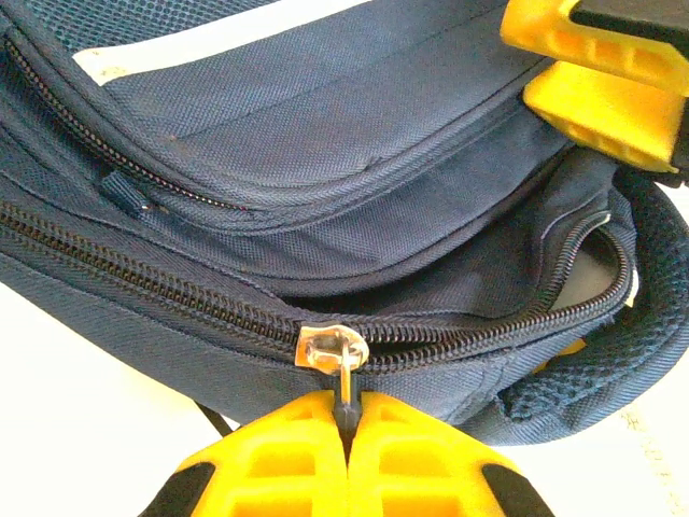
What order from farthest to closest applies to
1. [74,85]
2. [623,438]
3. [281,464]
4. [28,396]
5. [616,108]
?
[623,438], [616,108], [28,396], [74,85], [281,464]

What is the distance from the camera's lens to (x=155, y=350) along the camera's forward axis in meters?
0.10

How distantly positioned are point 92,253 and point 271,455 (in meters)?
0.06

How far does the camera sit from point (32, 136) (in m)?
0.10

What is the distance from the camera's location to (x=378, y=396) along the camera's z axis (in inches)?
3.50

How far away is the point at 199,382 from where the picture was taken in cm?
9.9

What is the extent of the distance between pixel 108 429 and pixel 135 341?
0.06 metres

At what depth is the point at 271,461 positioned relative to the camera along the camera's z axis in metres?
0.07

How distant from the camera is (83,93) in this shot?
0.09 metres

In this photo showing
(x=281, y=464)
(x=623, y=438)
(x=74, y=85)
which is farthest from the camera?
(x=623, y=438)

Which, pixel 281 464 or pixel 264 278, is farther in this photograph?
pixel 264 278

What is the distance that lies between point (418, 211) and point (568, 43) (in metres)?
0.07

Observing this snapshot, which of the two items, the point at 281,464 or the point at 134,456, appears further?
the point at 134,456

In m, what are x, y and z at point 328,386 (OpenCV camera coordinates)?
(-0.003, 0.026, 0.089)

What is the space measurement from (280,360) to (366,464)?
0.03 m

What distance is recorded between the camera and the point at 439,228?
0.439 feet

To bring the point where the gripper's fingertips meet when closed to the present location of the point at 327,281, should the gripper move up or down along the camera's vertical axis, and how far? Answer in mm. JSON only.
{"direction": "up", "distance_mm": 28}

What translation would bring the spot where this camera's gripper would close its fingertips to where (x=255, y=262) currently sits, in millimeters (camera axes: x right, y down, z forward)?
(-24, -34, 18)

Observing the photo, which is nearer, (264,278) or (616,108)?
(264,278)

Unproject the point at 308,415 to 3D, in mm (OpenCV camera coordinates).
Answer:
(-6, 29, 80)

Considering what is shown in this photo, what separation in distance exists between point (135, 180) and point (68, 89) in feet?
0.08

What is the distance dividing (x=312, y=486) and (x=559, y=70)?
172 mm

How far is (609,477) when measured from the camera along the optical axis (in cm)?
17.3

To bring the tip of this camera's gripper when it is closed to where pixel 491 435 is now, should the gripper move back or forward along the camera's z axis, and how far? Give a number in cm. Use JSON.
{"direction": "forward", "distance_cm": 3.1}

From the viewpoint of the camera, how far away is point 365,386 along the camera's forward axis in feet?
0.29

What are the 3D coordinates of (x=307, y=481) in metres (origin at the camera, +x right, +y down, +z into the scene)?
(-0.005, 0.031, 0.060)

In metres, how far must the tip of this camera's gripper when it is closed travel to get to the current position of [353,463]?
0.03
